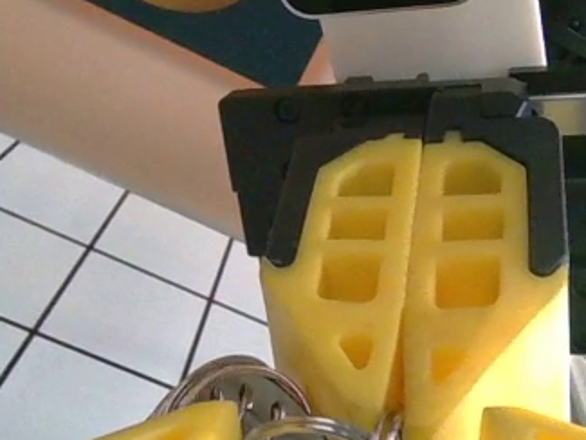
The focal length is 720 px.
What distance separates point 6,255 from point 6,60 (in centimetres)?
25.2

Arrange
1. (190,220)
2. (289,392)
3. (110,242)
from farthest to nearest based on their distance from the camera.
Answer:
(190,220) > (110,242) > (289,392)

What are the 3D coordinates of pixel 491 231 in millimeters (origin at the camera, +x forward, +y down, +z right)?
(121, 2, 34)

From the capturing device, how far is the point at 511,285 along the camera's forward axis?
109mm

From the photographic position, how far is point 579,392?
0.691m

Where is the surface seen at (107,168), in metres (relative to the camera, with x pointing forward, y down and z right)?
(0.728, -0.052, -0.184)

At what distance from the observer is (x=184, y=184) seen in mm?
727

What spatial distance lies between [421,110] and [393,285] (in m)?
0.056

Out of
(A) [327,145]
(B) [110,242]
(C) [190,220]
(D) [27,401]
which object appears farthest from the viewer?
(C) [190,220]

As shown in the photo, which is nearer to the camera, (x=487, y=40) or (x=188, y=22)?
(x=487, y=40)

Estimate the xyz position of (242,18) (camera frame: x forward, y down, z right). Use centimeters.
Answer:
(63.9, -18.1, -4.5)

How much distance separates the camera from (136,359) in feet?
1.609

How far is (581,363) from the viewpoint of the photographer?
29.18 inches

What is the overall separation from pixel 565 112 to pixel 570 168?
0.013 meters

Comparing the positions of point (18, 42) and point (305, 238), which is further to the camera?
point (18, 42)

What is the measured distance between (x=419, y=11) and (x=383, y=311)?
3.07 inches

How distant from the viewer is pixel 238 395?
113 mm

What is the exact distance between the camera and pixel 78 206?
0.590m

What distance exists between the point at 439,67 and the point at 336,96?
2.7cm

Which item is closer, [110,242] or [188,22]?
[110,242]

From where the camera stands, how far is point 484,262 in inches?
4.49

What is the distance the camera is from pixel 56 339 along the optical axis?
18.70 inches

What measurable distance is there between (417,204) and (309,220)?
0.064ft
